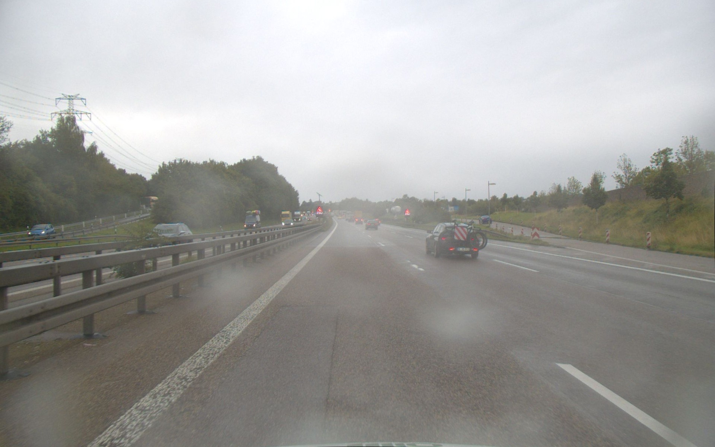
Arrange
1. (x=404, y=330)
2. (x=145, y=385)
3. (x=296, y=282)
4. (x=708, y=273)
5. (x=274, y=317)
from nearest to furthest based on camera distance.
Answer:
(x=145, y=385)
(x=404, y=330)
(x=274, y=317)
(x=296, y=282)
(x=708, y=273)

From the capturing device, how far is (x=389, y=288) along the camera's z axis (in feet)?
45.8

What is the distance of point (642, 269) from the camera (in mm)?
19680

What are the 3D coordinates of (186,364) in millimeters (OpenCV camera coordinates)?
(-1878, 1465, 6398)

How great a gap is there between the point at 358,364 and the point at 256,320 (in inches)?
127

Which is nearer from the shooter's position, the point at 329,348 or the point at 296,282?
the point at 329,348

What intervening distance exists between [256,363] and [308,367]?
1.85 feet

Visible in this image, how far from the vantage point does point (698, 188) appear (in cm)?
5130

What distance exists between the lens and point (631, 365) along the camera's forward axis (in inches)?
258

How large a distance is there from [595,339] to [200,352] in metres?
5.13

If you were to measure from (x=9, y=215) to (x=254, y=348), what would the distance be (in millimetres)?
79399

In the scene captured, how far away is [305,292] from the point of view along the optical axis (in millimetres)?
13041

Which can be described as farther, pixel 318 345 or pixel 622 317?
pixel 622 317

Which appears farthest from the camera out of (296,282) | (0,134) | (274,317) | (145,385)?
(0,134)

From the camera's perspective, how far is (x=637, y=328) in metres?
8.70

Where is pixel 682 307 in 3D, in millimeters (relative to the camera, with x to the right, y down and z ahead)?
(5835, 1533, 10983)

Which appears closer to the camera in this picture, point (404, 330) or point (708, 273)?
point (404, 330)

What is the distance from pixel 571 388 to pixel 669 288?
10.4 meters

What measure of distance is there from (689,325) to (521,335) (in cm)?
293

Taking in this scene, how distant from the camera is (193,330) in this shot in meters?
8.33

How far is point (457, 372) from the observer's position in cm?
621

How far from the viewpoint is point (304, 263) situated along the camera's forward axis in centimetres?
2140

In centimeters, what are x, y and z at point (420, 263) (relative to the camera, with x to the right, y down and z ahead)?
(209, 152, 2186)
